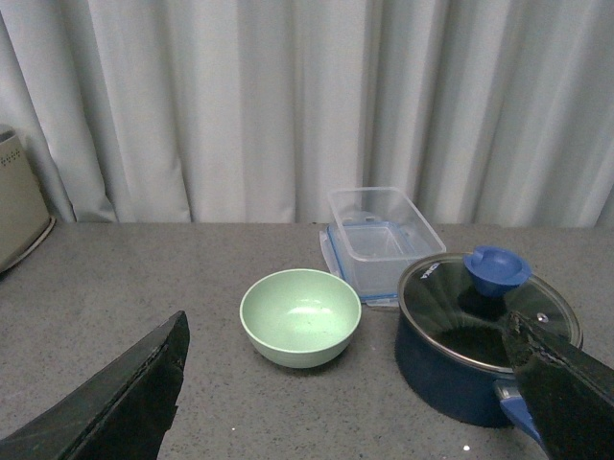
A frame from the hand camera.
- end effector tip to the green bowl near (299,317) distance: 15.5 in.
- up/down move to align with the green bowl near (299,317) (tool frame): Down: 10.4 in.
